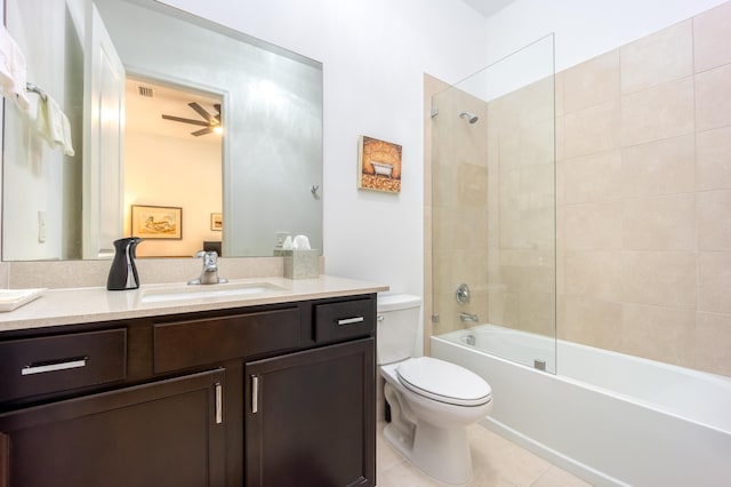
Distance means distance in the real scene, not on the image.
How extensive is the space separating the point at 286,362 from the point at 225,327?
234 millimetres

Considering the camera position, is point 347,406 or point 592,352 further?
point 592,352

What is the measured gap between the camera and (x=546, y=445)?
1.55 m

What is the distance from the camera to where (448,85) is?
89.3 inches

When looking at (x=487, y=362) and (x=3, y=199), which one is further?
(x=487, y=362)

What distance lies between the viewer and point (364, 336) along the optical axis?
1.20m

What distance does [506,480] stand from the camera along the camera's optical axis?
141 centimetres

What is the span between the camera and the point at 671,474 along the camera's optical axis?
1181mm

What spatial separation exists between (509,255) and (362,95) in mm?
1425

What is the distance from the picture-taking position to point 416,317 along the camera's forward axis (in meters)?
1.85

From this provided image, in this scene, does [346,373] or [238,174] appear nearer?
[346,373]

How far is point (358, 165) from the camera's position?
5.94ft

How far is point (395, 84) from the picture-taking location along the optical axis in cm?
198

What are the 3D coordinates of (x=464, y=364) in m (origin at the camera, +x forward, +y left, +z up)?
(1.97, -0.63, -0.77)

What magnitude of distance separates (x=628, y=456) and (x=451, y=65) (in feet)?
8.10

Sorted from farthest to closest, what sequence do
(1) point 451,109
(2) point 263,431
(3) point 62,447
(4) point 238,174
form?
(1) point 451,109 > (4) point 238,174 > (2) point 263,431 > (3) point 62,447

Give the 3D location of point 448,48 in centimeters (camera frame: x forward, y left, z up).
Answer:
(227, -61, 143)

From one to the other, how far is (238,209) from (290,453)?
1013 mm

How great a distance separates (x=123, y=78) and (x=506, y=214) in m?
2.23

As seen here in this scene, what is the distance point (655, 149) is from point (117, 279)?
102 inches

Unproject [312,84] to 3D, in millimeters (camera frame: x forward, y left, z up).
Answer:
(1658, 285, 855)

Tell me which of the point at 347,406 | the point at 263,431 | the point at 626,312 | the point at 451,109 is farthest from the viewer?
the point at 451,109

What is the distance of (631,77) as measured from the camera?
5.79 feet
